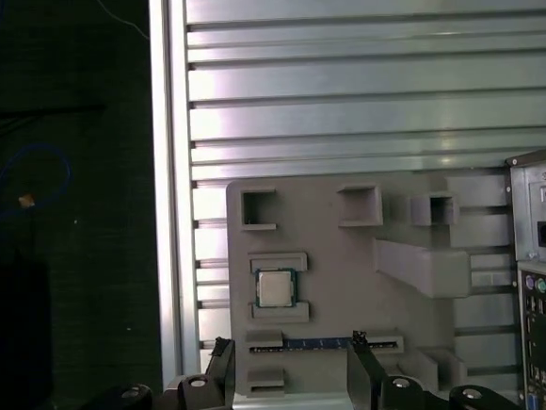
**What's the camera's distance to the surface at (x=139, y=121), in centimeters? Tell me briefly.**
The camera is separated from the surface at (x=139, y=121) by 123.5cm.

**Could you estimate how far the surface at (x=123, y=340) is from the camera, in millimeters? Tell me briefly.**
The distance from the camera to the surface at (x=123, y=340) is 1206mm.

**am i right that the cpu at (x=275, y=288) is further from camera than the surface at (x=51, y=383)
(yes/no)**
No.

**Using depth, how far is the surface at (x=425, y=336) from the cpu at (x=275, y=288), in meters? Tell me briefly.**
distance from the surface at (x=425, y=336) to the cpu at (x=275, y=288) is roughly 0.156m

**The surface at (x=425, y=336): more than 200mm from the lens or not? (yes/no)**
Yes.

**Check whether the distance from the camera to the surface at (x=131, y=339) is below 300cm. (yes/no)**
Yes.

